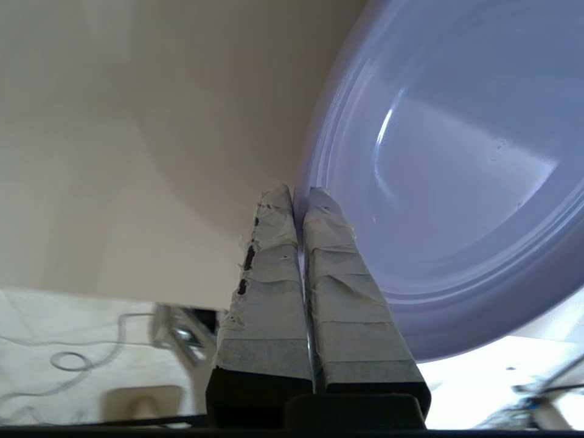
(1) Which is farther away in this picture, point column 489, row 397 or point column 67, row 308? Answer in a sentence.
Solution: Between point column 489, row 397 and point column 67, row 308, the greater distance from the camera belongs to point column 489, row 397.
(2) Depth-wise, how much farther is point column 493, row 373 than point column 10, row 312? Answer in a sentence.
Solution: The distance from the camera to point column 493, row 373 exceeds that to point column 10, row 312 by 1.44m.
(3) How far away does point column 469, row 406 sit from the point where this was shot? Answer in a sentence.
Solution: The distance between the camera and point column 469, row 406 comes out to 2.96m.
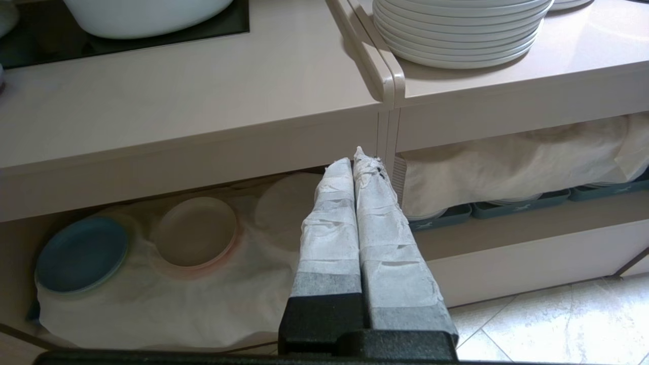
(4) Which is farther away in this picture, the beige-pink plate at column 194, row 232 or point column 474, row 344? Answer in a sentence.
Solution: Between the beige-pink plate at column 194, row 232 and point column 474, row 344, the greater distance from the camera belongs to point column 474, row 344.
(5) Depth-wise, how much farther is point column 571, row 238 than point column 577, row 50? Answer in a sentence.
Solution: The distance from the camera to point column 571, row 238 exceeds that to point column 577, row 50 by 0.38m.
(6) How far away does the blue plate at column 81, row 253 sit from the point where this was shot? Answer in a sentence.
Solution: The distance between the camera and the blue plate at column 81, row 253 comes out to 0.78m.
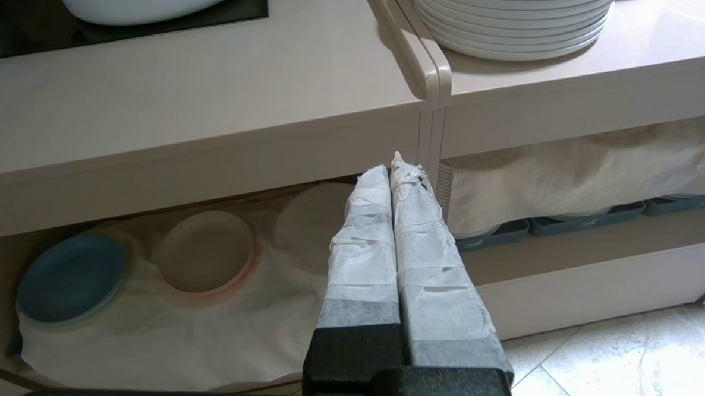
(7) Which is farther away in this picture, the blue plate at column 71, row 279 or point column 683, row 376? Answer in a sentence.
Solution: Between the blue plate at column 71, row 279 and point column 683, row 376, the greater distance from the camera belongs to point column 683, row 376.
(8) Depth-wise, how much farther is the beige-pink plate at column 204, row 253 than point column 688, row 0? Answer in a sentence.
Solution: The distance from the camera to the beige-pink plate at column 204, row 253 exceeds that to point column 688, row 0 by 0.30m.
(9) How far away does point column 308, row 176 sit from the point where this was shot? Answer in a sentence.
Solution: The distance between the camera and point column 308, row 176 comes out to 0.47m.
